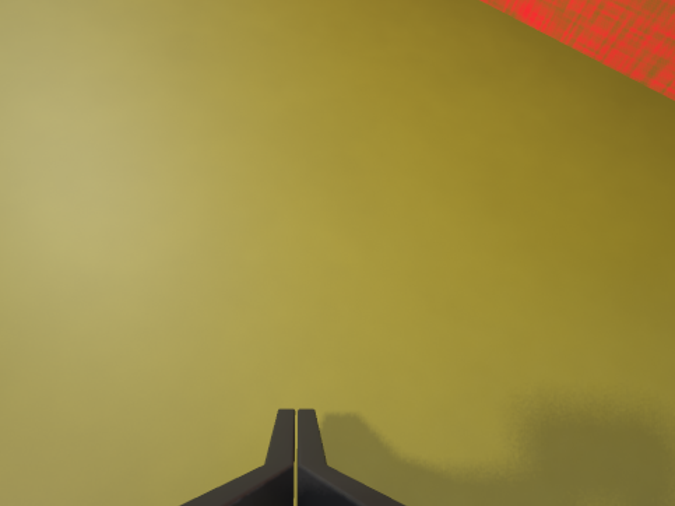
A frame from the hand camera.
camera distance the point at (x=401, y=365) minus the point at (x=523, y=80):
-15 centimetres
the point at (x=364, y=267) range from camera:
22 centimetres
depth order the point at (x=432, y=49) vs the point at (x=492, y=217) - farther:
The point at (x=432, y=49)
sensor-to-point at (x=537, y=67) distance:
36 centimetres
